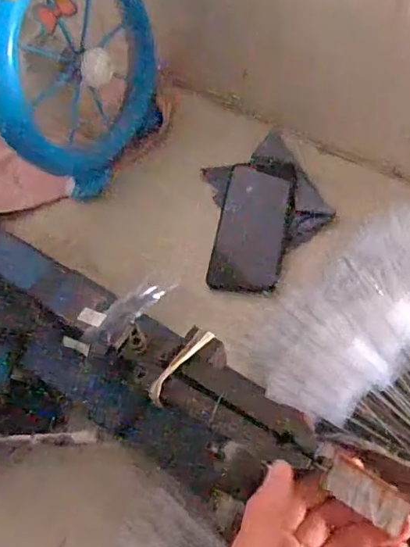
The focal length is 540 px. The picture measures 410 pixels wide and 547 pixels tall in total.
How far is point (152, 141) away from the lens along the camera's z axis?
0.693 metres

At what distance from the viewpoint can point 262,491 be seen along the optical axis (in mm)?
291

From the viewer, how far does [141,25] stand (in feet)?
2.109

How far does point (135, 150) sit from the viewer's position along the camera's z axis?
0.690 meters

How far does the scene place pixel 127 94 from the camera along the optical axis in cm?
67.1

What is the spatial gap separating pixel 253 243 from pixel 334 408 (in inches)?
8.89

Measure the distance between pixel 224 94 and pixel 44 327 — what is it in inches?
14.33

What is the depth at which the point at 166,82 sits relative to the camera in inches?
26.61

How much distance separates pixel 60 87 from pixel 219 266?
9.99 inches

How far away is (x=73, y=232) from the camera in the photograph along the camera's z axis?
2.223 feet

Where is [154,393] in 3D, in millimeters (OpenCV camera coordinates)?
(-31, 76, 345)

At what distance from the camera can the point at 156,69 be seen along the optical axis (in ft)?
2.192

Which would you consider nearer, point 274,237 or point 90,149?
point 274,237

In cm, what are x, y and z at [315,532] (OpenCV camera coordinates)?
(6.5, 15.1, 31.1)

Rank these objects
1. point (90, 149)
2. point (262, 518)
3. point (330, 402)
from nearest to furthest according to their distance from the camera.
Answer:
point (262, 518), point (330, 402), point (90, 149)

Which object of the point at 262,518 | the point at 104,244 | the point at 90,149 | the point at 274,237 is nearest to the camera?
the point at 262,518

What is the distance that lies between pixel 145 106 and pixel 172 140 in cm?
5.2

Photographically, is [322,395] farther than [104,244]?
No

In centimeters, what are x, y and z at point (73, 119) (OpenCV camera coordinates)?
(-14.4, -17.0, 61.0)

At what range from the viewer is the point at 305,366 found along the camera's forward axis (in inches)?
16.09

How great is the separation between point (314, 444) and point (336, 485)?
82mm

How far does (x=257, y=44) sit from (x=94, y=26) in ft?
0.616

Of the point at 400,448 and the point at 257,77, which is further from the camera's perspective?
the point at 257,77
